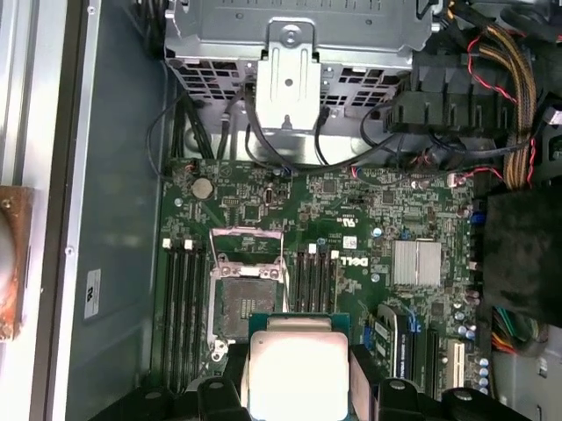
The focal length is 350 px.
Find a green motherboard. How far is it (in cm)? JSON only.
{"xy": [367, 245], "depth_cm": 33.8}
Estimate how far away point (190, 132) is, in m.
0.36
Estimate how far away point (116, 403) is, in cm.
9.8
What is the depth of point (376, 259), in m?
0.34
